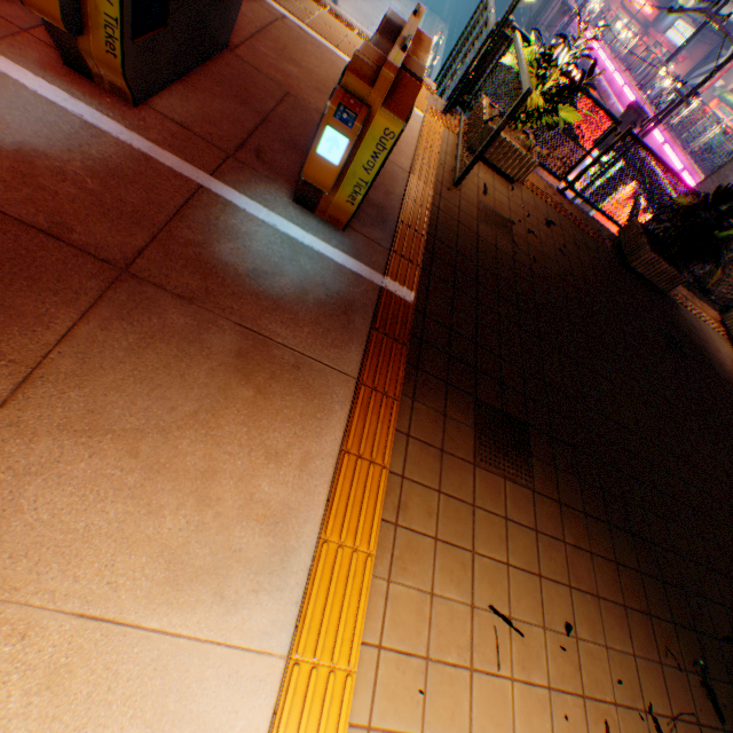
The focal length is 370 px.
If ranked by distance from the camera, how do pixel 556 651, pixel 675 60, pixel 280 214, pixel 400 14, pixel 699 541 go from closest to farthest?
pixel 556 651
pixel 280 214
pixel 699 541
pixel 400 14
pixel 675 60

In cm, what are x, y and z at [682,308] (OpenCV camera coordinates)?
(613, -112, 712)

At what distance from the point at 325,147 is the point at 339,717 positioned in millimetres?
3058

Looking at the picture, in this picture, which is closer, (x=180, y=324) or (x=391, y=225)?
(x=180, y=324)

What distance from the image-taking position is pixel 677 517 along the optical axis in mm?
3621

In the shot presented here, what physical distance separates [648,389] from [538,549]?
3322mm

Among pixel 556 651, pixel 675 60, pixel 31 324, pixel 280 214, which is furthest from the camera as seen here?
pixel 675 60

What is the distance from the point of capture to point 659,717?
2404 mm

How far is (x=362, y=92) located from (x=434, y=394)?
2.06 m

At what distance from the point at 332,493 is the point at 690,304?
29.4ft

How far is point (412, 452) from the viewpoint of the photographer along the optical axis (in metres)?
2.46

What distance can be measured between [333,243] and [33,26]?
256cm

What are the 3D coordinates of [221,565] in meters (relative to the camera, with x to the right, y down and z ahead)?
(-0.66, 0.90, 1.66)

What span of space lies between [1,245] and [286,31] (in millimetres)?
4512

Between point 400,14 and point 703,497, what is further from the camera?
point 400,14

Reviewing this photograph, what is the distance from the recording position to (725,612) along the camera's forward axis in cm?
327

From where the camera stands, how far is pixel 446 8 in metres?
40.5

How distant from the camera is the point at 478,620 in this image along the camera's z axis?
6.96 feet

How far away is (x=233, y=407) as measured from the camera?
6.62ft

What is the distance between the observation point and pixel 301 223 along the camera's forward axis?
299 centimetres

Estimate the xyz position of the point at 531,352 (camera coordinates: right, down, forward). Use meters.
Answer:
(1.70, -0.15, 3.76)

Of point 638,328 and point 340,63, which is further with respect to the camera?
point 638,328

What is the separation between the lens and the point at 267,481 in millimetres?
1922
